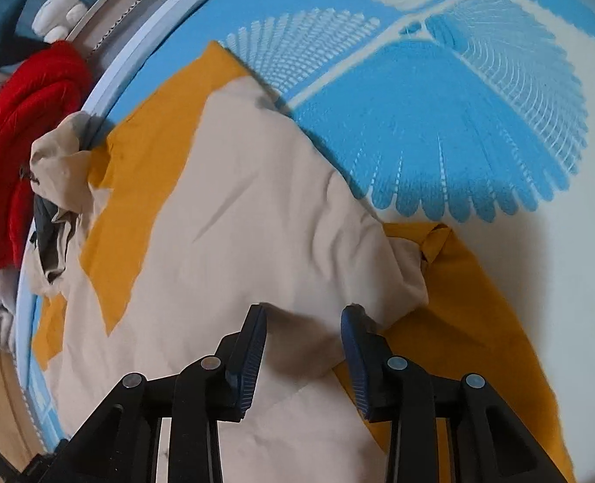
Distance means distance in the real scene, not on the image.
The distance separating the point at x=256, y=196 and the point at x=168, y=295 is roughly 0.088 m.
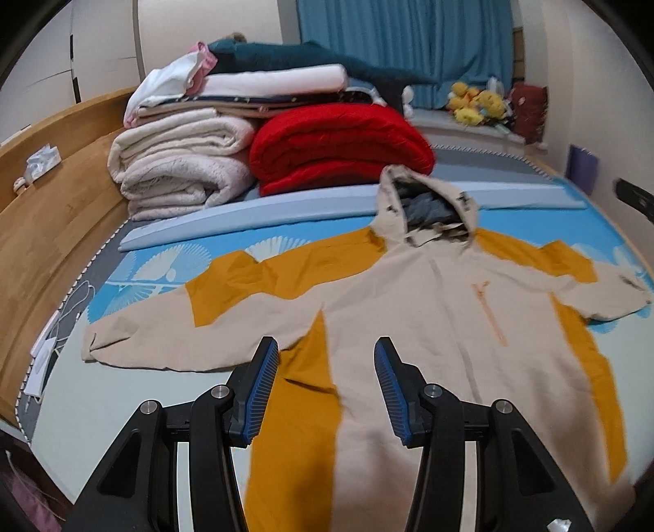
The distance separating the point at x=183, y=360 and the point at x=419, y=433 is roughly 0.407 m.
